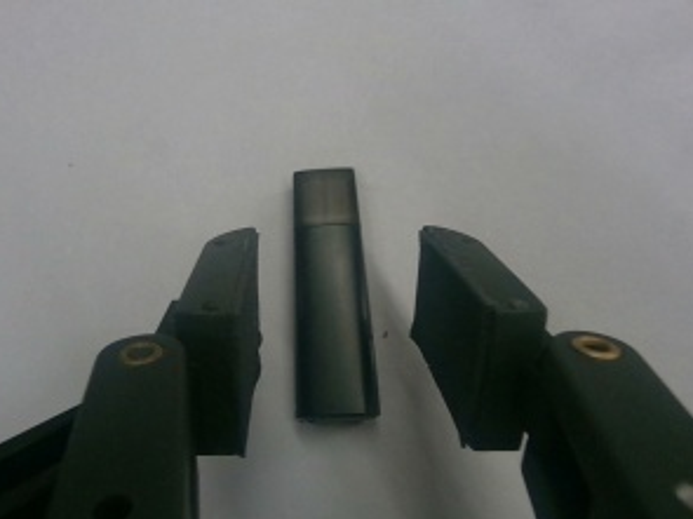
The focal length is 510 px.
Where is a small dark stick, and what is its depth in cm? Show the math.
Position in the image: (334, 292)
Edge pixels: (332, 169), (338, 418)
Span in the image = sqrt((338 - 332)^2 + (418 - 169)^2) = 249 px
Actual span: about 6.0 cm
Depth = focal length * actual span / span in the image = 510 * 6.0 / 249 = 12.3 cm
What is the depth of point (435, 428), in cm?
11.4
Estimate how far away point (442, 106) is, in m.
0.139
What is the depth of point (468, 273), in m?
0.082
